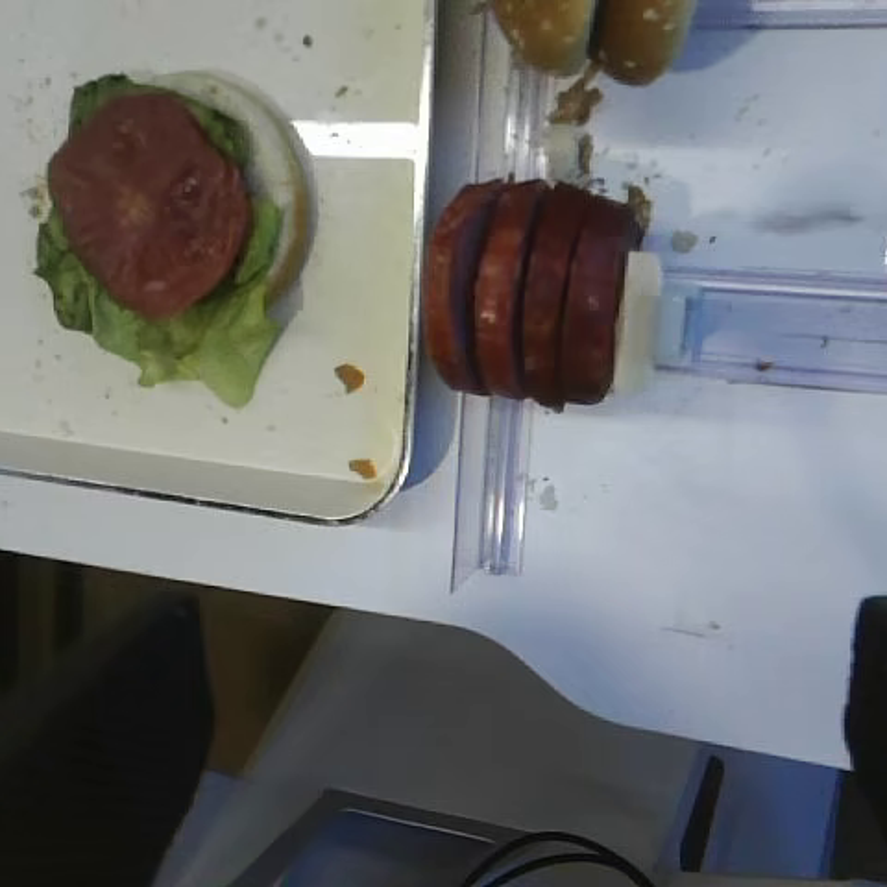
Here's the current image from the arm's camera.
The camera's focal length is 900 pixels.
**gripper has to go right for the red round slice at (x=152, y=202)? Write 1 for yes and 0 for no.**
0

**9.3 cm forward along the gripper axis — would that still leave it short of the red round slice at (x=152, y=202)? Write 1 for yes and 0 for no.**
1

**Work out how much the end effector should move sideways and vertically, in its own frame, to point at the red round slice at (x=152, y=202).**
12.5 cm to the left / 2.9 cm up

